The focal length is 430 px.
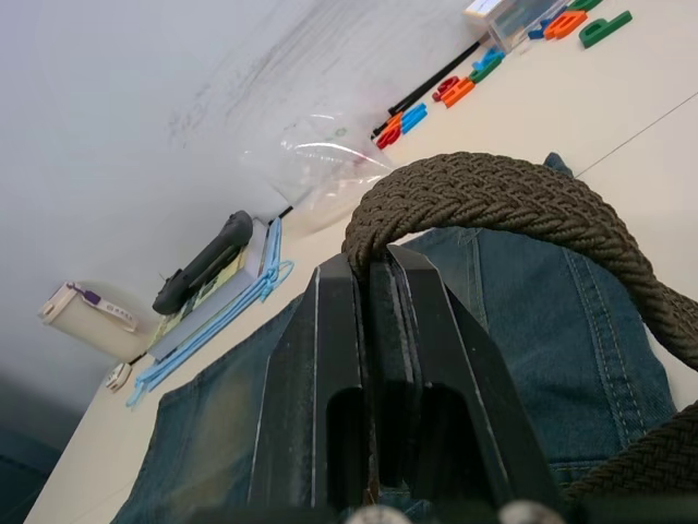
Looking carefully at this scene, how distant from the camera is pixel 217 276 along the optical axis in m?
0.644

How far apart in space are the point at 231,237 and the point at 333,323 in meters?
0.595

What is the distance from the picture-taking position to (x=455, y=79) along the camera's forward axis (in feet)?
1.911

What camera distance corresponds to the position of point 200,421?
1.556 ft

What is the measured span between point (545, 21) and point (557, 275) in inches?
15.63

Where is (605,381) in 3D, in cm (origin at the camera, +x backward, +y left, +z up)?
(-18.7, -11.5, -5.5)

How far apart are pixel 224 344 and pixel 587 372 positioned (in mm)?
478

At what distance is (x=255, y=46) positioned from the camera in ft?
2.025

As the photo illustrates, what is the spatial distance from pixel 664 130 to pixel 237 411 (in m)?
0.426

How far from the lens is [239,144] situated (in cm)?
68.3

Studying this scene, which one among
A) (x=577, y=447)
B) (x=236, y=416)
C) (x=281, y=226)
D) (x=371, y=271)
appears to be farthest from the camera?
(x=281, y=226)

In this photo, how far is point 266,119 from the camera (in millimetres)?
665

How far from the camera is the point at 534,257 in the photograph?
27.3cm

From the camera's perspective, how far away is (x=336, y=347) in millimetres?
63

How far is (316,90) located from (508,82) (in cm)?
28.8

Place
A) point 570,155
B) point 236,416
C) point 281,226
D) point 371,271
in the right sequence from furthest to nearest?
1. point 281,226
2. point 236,416
3. point 570,155
4. point 371,271

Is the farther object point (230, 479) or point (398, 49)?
point (398, 49)

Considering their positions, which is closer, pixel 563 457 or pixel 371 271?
pixel 371 271

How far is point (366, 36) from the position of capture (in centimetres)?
61.2

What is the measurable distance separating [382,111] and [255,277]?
1.047ft

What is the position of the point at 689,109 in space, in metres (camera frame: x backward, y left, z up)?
(-0.263, -0.215, 0.094)

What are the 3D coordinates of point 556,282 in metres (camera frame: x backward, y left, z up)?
(-0.248, -0.122, -0.014)

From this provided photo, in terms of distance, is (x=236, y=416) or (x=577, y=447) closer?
(x=577, y=447)
